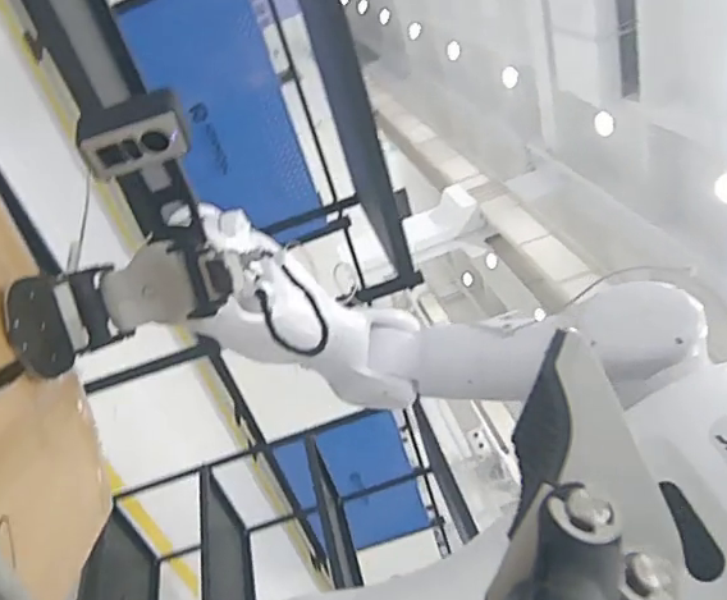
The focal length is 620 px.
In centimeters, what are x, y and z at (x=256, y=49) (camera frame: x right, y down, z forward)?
(-51.6, -122.4, 295.0)

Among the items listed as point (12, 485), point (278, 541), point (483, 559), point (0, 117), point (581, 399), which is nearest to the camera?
point (581, 399)

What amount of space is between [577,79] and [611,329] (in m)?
5.54

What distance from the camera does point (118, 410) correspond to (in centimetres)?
228.9

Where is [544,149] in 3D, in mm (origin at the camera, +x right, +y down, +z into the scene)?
(1646, -1387, 5965)

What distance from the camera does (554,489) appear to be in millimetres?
88

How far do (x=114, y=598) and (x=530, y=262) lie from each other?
15.767 feet

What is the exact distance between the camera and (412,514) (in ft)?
12.86

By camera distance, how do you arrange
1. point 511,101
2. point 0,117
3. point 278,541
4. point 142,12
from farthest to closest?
point 511,101 > point 278,541 > point 142,12 > point 0,117

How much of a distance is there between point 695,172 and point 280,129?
3.49 m

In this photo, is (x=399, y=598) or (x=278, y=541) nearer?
(x=399, y=598)

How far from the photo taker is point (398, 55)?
252.71 inches

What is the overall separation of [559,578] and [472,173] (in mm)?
6451

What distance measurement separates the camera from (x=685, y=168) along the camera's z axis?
5.13 metres

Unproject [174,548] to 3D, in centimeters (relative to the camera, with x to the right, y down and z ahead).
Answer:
(-73.0, 97.4, 228.7)

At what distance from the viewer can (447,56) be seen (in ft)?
20.57

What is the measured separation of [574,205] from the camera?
563.2 centimetres

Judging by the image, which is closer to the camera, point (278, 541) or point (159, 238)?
point (159, 238)

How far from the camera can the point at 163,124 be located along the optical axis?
0.35 metres

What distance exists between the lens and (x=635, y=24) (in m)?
5.06

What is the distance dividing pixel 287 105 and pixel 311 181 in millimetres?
432

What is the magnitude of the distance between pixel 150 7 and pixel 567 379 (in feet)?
10.24

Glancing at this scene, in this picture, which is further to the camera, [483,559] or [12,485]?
[483,559]
